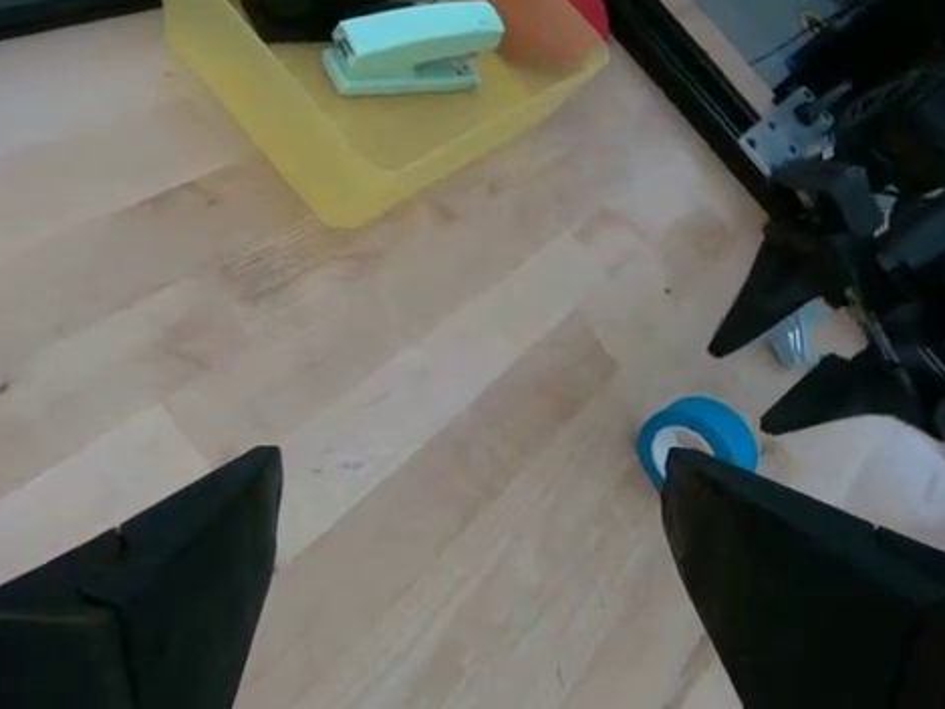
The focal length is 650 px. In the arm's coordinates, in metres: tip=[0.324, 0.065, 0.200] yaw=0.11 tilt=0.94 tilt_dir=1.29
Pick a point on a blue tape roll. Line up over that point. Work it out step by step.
Blue tape roll: at (698, 415)
Spot straight below the gripper: (209, 607)
Error right in the image ≈ 0.244 m
Error up in the image ≈ 0.107 m
Image right, in the arm's axes = (cos(yaw), sin(yaw)) = (cos(0.11), sin(0.11)) = (0.994, 0.110)
Image up, in the arm's axes = (-sin(yaw), cos(yaw)) = (-0.110, 0.994)
Move = error right × image right + error up × image up = 0.244 × (0.994, 0.110) + 0.107 × (-0.110, 0.994) = (0.231, 0.133) m
Goal = tip + move = (0.324, 0.065) + (0.231, 0.133) = (0.555, 0.198) m
Length of the move = √(0.231² + 0.133²) = 0.267 m
Lined up already (within 0.02 m)? 0.267 ≥ 0.02, so no
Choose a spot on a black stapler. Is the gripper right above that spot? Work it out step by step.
Black stapler: at (295, 13)
Spot straight below the gripper: (209, 607)
Error right in the image ≈ -0.002 m
Error up in the image ≈ 0.340 m
Image right, in the arm's axes = (cos(yaw), sin(yaw)) = (cos(0.11), sin(0.11)) = (0.994, 0.110)
Image up, in the arm's axes = (-sin(yaw), cos(yaw)) = (-0.110, 0.994)
Move = error right × image right + error up × image up = -0.002 × (0.994, 0.110) + 0.340 × (-0.110, 0.994) = (-0.039, 0.338) m
Goal = tip + move = (0.324, 0.065) + (-0.039, 0.338) = (0.285, 0.403) m
Length of the move = √((-0.039)² + 0.338²) = 0.340 m
Lined up (within 0.02 m)? 0.340 ≥ 0.02, so no
